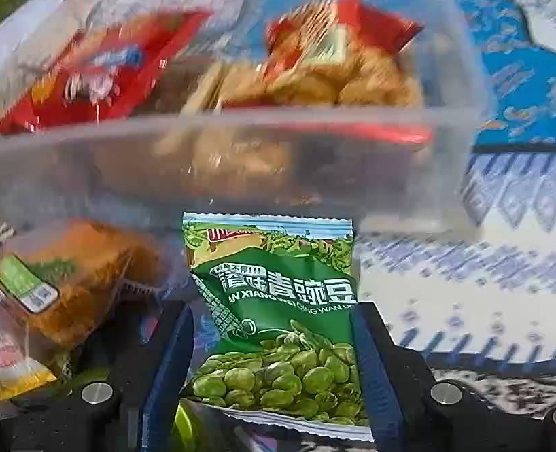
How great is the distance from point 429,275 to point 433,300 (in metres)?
0.012

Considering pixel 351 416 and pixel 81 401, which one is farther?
pixel 351 416

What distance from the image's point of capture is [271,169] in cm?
15.1

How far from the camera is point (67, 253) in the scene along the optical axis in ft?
0.448

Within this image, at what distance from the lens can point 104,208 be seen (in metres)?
0.191

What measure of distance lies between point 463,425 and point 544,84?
0.754 feet

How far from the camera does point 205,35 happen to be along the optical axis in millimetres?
302

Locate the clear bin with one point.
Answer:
[212, 149]

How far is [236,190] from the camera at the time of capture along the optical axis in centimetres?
16.6

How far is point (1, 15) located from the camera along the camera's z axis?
1.189m

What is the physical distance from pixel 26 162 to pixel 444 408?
183 millimetres

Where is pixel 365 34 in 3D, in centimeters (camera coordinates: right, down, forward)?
(3.5, -7.6, 15.4)

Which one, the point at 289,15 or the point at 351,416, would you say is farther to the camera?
the point at 289,15

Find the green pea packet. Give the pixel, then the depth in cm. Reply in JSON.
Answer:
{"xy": [280, 306], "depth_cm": 12.5}

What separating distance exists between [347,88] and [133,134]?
3.19 inches

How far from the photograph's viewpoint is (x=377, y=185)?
15.2 centimetres

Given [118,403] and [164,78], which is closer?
[118,403]

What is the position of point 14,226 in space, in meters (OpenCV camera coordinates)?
(-0.161, 0.001, 0.223)

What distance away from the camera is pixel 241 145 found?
14.0 cm
